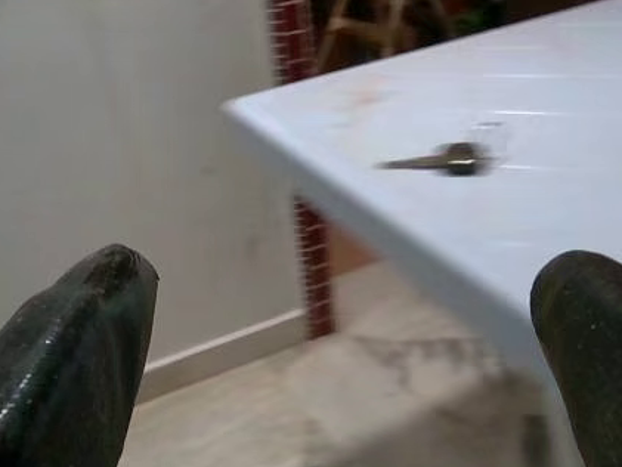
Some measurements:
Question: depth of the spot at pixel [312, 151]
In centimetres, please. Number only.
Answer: 52.3

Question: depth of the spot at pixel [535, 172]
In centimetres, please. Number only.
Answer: 45.1

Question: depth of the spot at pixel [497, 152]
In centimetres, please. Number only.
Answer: 48.2

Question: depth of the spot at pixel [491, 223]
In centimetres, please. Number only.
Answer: 39.8

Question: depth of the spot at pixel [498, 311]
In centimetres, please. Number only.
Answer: 33.5

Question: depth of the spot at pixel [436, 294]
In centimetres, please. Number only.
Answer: 38.4

